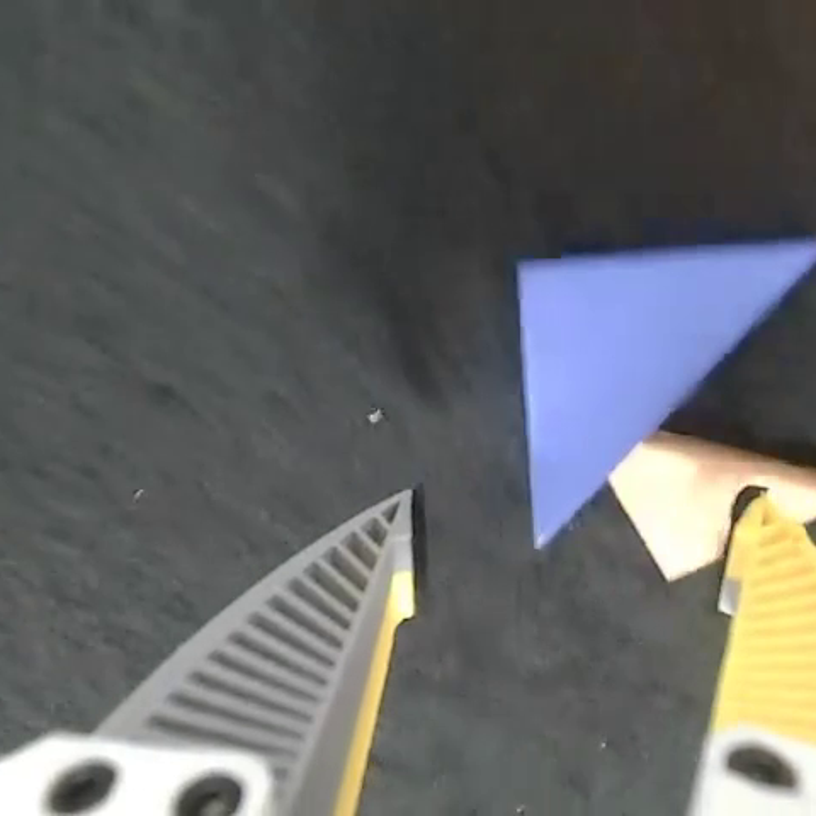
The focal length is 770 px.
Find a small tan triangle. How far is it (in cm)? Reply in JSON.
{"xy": [677, 483], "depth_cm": 14.1}
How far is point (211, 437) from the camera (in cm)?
16.0
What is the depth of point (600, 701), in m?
0.167
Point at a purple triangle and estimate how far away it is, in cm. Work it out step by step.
Location: (624, 330)
Opposite edges: (542, 260), (684, 396)
Size in the image = sqrt((684 - 542)**2 + (396 - 260)**2) = 197 px
Physical size ~ 3.4 cm
Depth = focal length * physical size / size in the image = 770 * 3.4 / 197 = 13.3 cm
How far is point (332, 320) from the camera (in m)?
0.146
